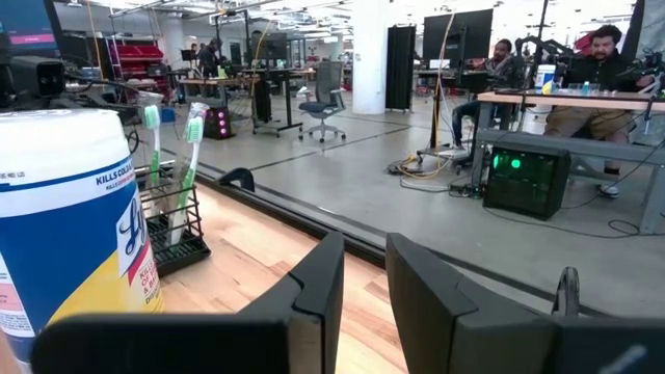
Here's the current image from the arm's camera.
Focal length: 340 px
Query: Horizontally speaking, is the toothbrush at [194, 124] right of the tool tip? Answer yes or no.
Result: No.
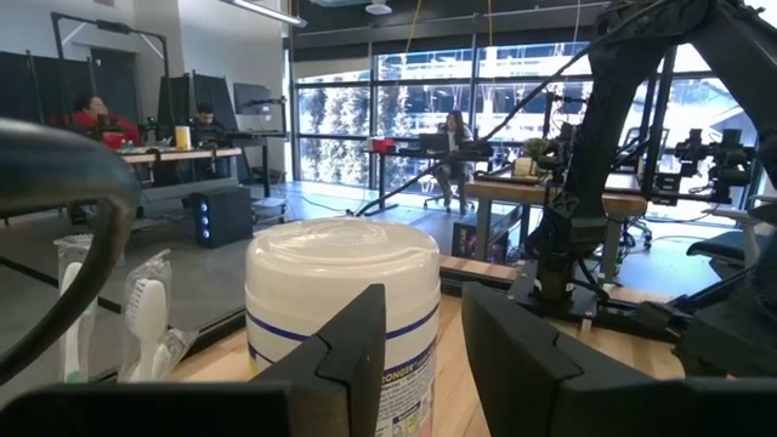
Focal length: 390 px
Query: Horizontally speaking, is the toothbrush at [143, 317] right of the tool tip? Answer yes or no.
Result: No.
